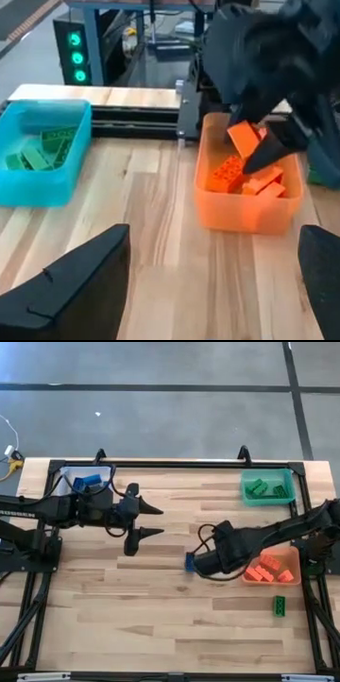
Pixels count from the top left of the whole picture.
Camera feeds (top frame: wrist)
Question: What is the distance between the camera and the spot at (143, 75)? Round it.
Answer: 9 feet

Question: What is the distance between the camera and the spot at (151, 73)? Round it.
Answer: 9 feet

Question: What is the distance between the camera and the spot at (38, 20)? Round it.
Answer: 13 feet

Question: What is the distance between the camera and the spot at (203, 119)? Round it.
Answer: 2 feet

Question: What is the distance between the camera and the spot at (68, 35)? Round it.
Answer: 8 feet

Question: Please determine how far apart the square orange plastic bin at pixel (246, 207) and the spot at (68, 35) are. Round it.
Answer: 8 feet

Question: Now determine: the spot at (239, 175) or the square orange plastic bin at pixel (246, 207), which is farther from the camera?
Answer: the spot at (239, 175)

